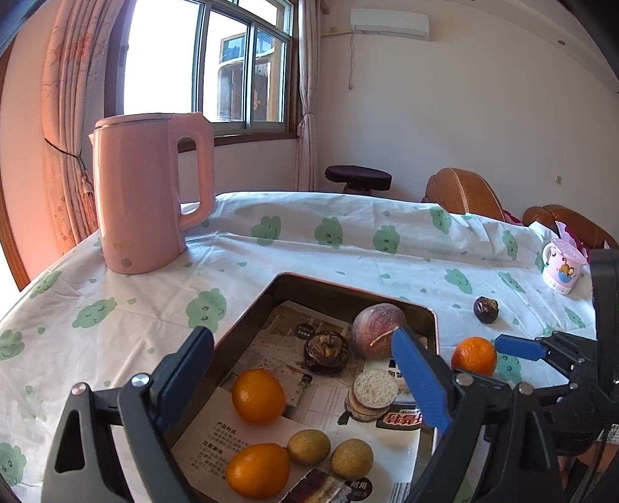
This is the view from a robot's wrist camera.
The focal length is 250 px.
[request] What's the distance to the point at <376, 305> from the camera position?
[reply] 0.190m
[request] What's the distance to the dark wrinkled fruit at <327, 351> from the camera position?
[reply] 0.176m
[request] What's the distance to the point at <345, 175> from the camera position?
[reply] 1.944m
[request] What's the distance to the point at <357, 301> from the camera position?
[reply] 0.215m
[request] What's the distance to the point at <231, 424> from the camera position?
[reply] 0.131m
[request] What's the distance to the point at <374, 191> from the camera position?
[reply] 2.358m
